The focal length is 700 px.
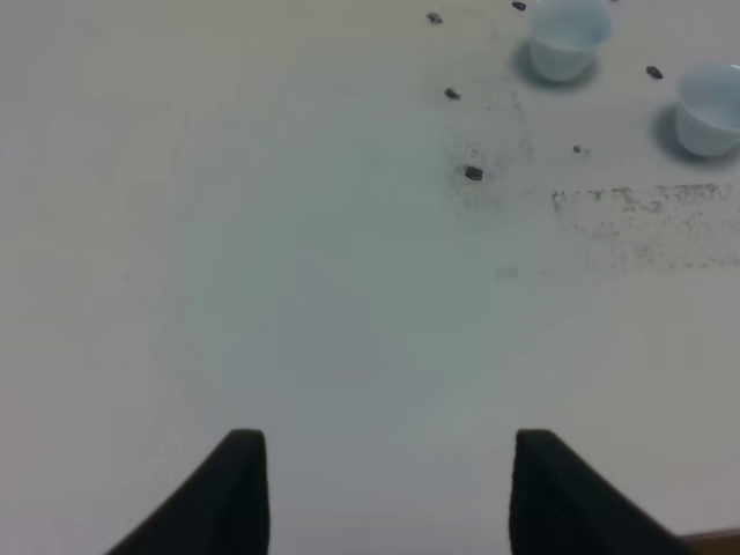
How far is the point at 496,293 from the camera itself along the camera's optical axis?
0.386 m

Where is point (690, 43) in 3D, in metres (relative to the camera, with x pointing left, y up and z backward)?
(-0.226, 0.171, -0.508)

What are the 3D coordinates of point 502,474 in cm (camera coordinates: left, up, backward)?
(-5.9, -9.1, -33.2)

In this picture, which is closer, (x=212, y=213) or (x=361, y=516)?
(x=361, y=516)

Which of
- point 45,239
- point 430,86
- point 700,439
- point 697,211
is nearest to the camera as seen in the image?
point 700,439

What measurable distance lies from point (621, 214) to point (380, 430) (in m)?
0.199

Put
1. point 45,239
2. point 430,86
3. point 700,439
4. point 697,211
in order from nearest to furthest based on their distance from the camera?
point 700,439 < point 45,239 < point 697,211 < point 430,86

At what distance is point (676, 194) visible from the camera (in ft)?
1.412

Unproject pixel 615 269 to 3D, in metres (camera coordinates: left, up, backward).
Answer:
(-0.135, 0.007, -0.398)

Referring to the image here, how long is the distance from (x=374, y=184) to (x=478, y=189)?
6.3 cm

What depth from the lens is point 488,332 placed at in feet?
1.222

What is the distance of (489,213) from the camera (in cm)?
41.6

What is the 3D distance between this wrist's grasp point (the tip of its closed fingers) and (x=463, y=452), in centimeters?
22.2

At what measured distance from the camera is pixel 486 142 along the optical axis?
446mm

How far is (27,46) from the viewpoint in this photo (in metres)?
0.474

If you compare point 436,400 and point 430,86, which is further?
point 430,86

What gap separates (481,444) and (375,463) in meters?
0.052

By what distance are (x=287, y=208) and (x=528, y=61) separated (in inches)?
8.18

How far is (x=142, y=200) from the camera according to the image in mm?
409

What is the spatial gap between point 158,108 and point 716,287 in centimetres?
35.1

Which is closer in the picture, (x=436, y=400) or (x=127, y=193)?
(x=436, y=400)

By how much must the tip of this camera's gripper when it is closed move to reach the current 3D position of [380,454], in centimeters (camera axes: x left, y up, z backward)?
(0.1, -5.2, -21.1)

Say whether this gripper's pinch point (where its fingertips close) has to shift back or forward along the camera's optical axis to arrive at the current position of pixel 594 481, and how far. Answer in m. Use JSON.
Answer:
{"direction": "back", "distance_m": 0.024}

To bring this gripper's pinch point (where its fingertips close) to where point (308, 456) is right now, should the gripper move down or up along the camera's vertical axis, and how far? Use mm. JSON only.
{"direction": "down", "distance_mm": 52}

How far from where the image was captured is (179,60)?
0.474 m

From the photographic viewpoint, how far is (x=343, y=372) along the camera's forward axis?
0.356 meters
